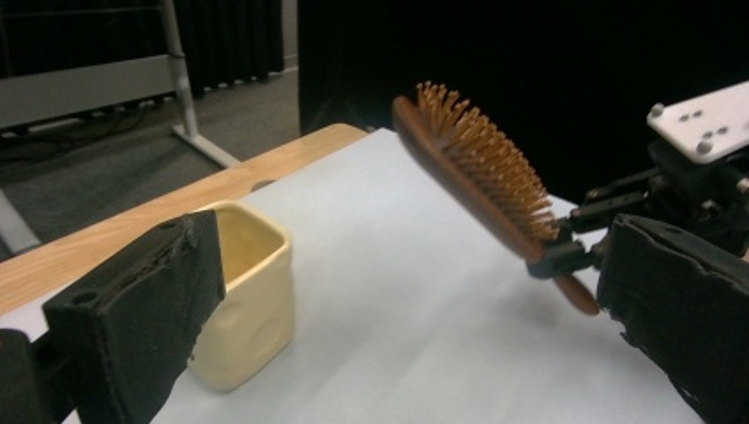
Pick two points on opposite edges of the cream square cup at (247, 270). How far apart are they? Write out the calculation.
Physical size ≈ 12.8 cm
Endpoints: (237, 385), (253, 209)
Size in pixels = sqrt((253 - 237)^2 + (385 - 209)^2) = 177 px
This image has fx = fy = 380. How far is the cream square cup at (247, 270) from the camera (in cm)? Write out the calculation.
Depth = focal length * physical size / size in pixels = 380 * 12.8 / 177 = 27.5 cm
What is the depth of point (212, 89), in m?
2.274
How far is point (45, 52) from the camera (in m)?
1.349
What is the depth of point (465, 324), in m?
0.358
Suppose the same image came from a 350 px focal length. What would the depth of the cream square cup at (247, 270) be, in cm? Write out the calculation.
Depth = focal length * physical size / size in pixels = 350 * 12.8 / 177 = 25.3 cm
